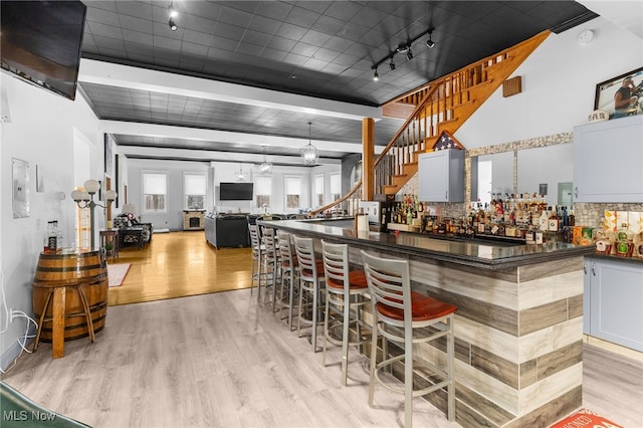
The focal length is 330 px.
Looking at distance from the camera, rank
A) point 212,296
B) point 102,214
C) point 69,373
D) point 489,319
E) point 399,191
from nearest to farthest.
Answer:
1. point 489,319
2. point 69,373
3. point 212,296
4. point 399,191
5. point 102,214

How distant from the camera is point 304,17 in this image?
375 cm

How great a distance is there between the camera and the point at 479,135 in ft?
15.6

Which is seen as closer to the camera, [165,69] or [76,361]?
[76,361]

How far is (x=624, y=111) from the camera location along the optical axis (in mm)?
3195

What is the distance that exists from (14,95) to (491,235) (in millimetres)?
5355

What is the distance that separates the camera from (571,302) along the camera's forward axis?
2166 mm

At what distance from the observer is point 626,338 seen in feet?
9.70

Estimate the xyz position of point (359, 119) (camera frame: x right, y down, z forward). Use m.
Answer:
(0.81, -2.04, 7.08)

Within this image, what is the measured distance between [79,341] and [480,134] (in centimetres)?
555

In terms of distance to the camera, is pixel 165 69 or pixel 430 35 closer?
pixel 430 35

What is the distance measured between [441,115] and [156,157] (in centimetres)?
1249

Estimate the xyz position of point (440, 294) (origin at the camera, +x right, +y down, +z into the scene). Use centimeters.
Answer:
(85, 58, 235)

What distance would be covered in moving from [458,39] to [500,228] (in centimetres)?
249

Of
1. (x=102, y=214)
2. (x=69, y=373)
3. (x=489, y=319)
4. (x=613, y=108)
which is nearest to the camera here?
(x=489, y=319)

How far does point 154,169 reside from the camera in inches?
570

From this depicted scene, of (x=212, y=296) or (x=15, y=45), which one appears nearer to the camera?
(x=15, y=45)

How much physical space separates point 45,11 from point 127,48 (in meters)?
2.54

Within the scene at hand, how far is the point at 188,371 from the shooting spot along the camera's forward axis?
2.81 m

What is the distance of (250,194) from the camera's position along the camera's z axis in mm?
15336

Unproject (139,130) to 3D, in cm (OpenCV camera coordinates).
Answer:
(-471, -217, 851)

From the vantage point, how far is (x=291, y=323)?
371cm

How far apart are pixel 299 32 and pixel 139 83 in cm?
267
